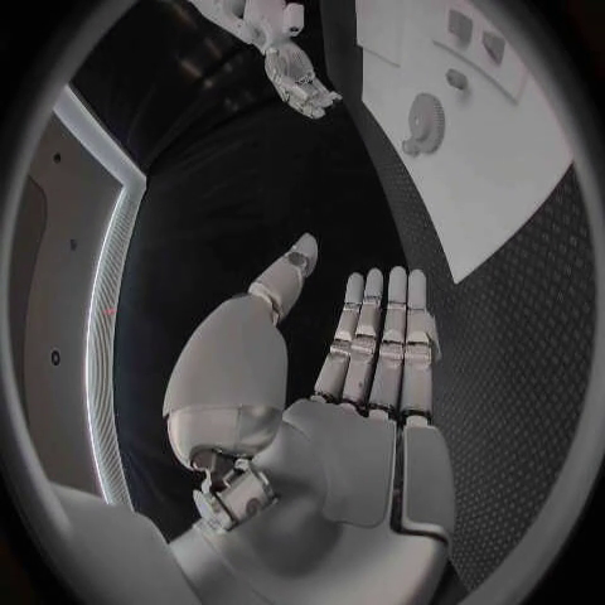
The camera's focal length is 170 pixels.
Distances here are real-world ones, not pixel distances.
Measured point to point, pixel (381, 163) and pixel (402, 209) are 5 inches apart.
Of pixel (448, 367) and pixel (401, 178), nearest the camera position is pixel (448, 367).
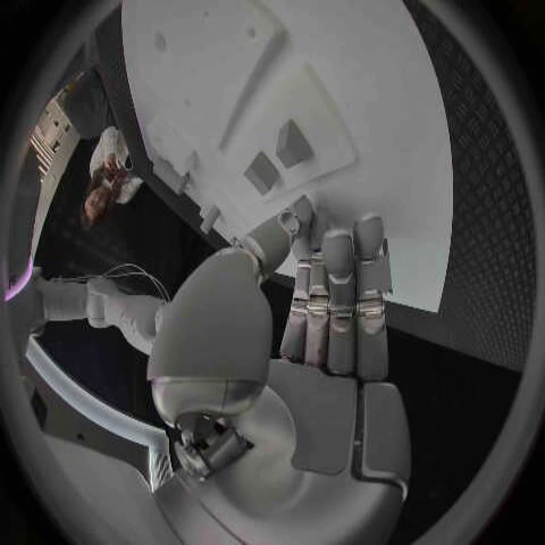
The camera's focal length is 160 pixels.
Measured point to point, pixel (220, 140) and pixel (261, 181) are 2 inches apart.
Of pixel (220, 140) and pixel (396, 287), nearest the camera position is pixel (220, 140).
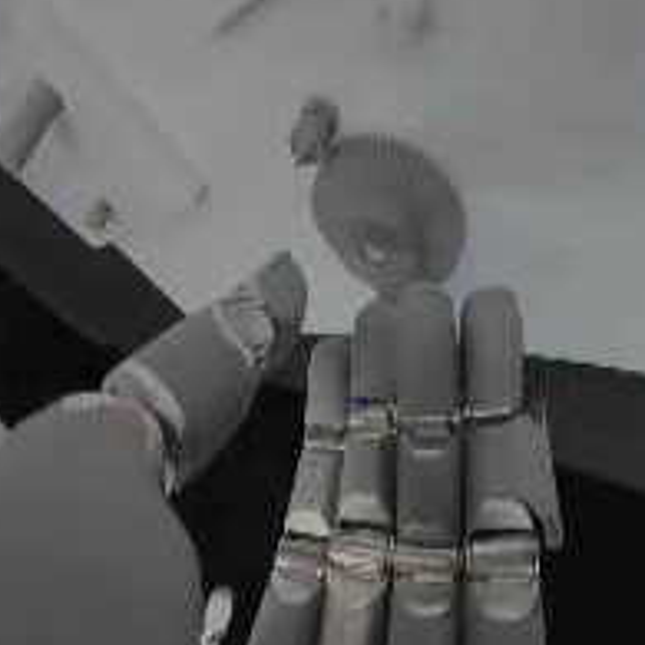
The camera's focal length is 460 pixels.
Measured point to point, pixel (560, 28) and pixel (183, 18) are 5 inches apart.
Of pixel (517, 183) and pixel (71, 153), nearest the camera position is pixel (517, 183).
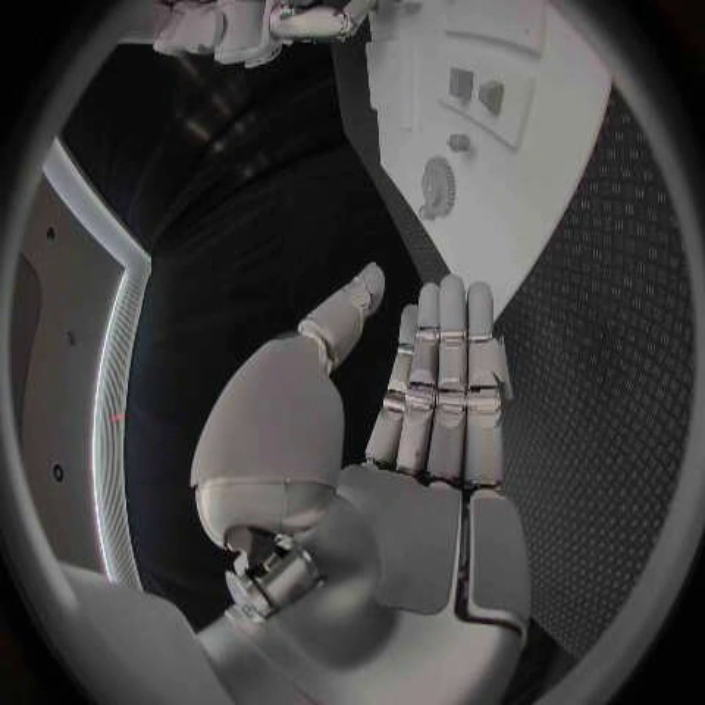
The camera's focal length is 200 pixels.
Measured point to point, pixel (401, 197) and pixel (197, 307) are 44 inches apart.
Of pixel (259, 178) and pixel (519, 428), nearest the camera position is pixel (519, 428).
